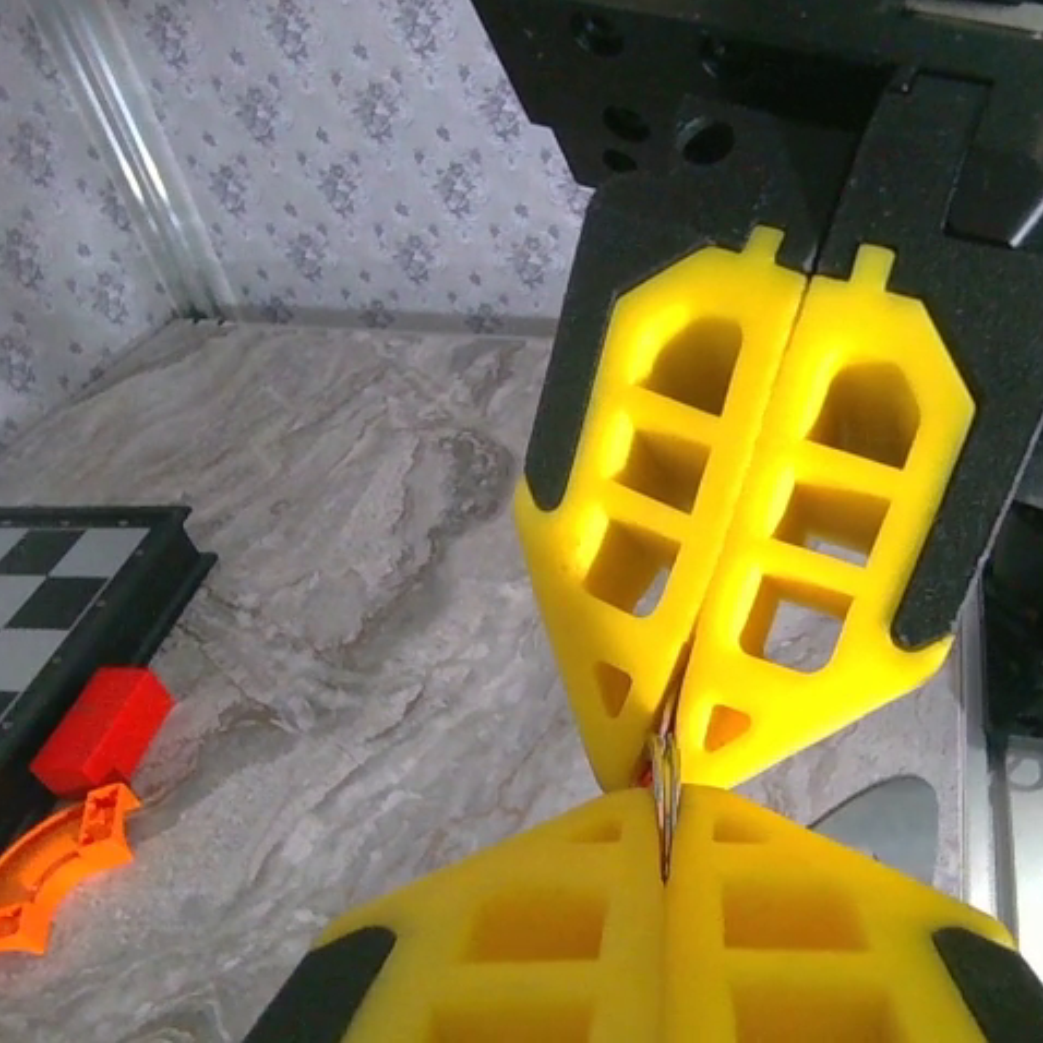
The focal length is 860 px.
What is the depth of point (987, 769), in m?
0.388
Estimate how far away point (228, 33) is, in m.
0.698
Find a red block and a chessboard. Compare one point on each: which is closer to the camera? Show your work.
Red block: at (101, 738), depth ≈ 40.6 cm
Chessboard: at (53, 594), depth ≈ 46.7 cm
Compare the depths: 40.6 < 46.7
Answer: red block
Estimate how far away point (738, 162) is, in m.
0.093
